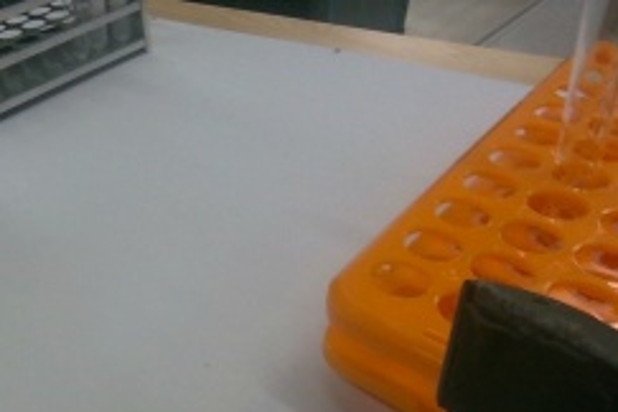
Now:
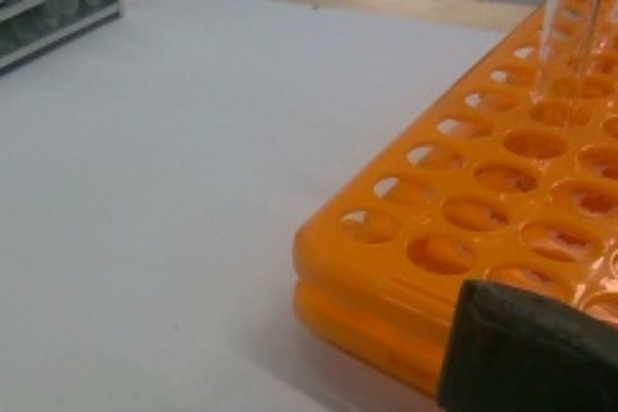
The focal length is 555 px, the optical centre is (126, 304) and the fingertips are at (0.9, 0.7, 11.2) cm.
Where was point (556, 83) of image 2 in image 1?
[578, 144]
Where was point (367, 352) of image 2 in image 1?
[397, 400]
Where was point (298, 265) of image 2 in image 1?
[331, 313]
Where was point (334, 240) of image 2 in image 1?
[366, 291]
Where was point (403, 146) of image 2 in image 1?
[431, 201]
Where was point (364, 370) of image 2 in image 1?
out of view
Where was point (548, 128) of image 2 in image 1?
[570, 189]
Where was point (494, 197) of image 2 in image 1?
[520, 255]
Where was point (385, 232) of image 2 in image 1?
[415, 286]
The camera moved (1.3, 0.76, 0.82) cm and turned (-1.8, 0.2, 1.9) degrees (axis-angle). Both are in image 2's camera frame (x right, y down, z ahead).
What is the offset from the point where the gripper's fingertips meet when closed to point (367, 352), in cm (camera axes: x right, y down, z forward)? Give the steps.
Match in image 1: (397, 400)
Lens distortion: small
Without the rotation = (397, 400) rotated by (1.8, -0.2, -1.9) degrees = (396, 373)
Disparity in x = 396 - 367 = 29 px
Pixels from centre = 396 - 126 = 270 px
Depth = (focal length * move right - pixels from centre * move ahead) / disparity = (555 * 1.3 - 270 * 0.82) / 29 = (721.5 - 221.4) / 29 = 500.1 / 29 = 17.2 cm
Right of the camera = (x - centre x) * depth / focal length = (367 - 126) * 17.2 / 555 = 7.5 cm
Down from the camera = (y - centre y) * depth / focal length = (352 - 304) * 17.2 / 555 = 1.5 cm
Offset = (right, down, depth) - fingertips = (7.5, 1.5, 17.2) - (0.9, 0.7, 11.2) = (6.6, 0.8, 6.0) cm
Is that point where the fingertips would close? no
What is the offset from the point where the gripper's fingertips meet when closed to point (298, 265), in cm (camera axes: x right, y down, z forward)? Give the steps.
Match in image 1: (331, 313)
Lens distortion: small
Without the rotation = (331, 313) rotated by (1.8, -0.2, -1.9) degrees = (329, 289)
Disparity in x = 329 - 298 = 31 px
Pixels from centre = 329 - 126 = 203 px
Depth = (focal length * move right - pixels from centre * move ahead) / disparity = (555 * 1.3 - 203 * 0.82) / 31 = (721.5 - 166.46) / 31 = 555.04 / 31 = 17.9 cm
Right of the camera = (x - centre x) * depth / focal length = (298 - 126) * 17.9 / 555 = 5.5 cm
Down from the camera = (y - centre y) * depth / focal length = (265 - 304) * 17.9 / 555 = -1.3 cm
Offset = (right, down, depth) - fingertips = (5.5, -1.3, 17.9) - (0.9, 0.7, 11.2) = (4.6, -2.0, 6.7) cm
Is that point where the fingertips would close? no
